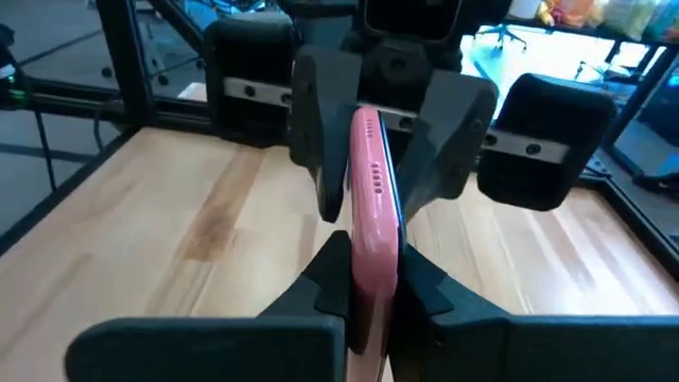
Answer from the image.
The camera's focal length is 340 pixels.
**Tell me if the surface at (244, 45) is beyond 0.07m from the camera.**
yes

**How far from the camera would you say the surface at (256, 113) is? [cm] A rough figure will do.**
~18cm

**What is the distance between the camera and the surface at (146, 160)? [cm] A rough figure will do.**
~48cm

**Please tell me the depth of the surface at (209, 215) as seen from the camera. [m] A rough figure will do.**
~0.41m

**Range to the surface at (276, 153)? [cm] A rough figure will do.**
~53cm

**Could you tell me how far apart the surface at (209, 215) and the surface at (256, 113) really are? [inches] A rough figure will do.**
~10in

